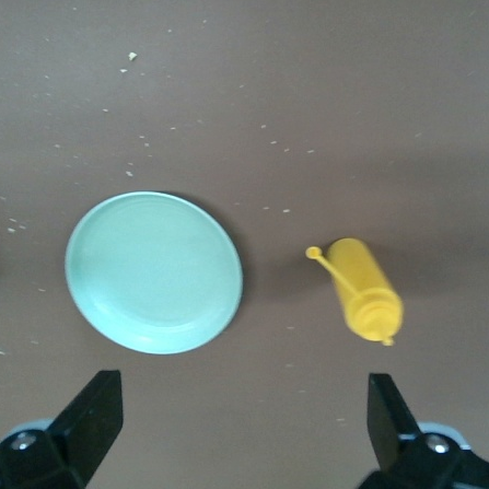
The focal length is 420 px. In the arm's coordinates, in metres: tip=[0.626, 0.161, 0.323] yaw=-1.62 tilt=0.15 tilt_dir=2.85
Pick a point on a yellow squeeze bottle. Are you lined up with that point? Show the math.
Yellow squeeze bottle: at (373, 307)
Going straight down, the gripper lands at: (274, 206)
Offset right in the image ~ 0.085 m
Offset up in the image ~ -0.054 m
Image right, in the arm's axes = (cos(yaw), sin(yaw)) = (cos(-1.62), sin(-1.62)) = (-0.049, -0.999)
Image up, in the arm's axes = (-sin(yaw), cos(yaw)) = (0.999, -0.049)
Move = offset right * image right + offset up * image up = 0.085 * (-0.049, -0.999) + (-0.054) * (0.999, -0.049) = (-0.058, -0.082) m
Goal = tip + move = (0.626, 0.161) + (-0.058, -0.082) = (0.568, 0.079) m
Distance to move = sqrt((-0.058)**2 + (-0.082)**2) = 0.100 m
Lined up (within 0.02 m)? 0.100 >= 0.02, so no
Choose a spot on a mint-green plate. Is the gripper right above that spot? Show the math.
Mint-green plate: at (154, 275)
Going straight down, the gripper lands at: (274, 206)
Offset right in the image ~ -0.142 m
Offset up in the image ~ -0.080 m
Image right, in the arm's axes = (cos(yaw), sin(yaw)) = (cos(-1.62), sin(-1.62)) = (-0.049, -0.999)
Image up, in the arm's axes = (-sin(yaw), cos(yaw)) = (0.999, -0.049)
Move = offset right * image right + offset up * image up = -0.142 * (-0.049, -0.999) + (-0.080) * (0.999, -0.049) = (-0.073, 0.146) m
Goal = tip + move = (0.626, 0.161) + (-0.073, 0.146) = (0.553, 0.307) m
Distance to move = sqrt((-0.073)**2 + 0.146**2) = 0.163 m
Lined up (within 0.02 m)? 0.163 >= 0.02, so no
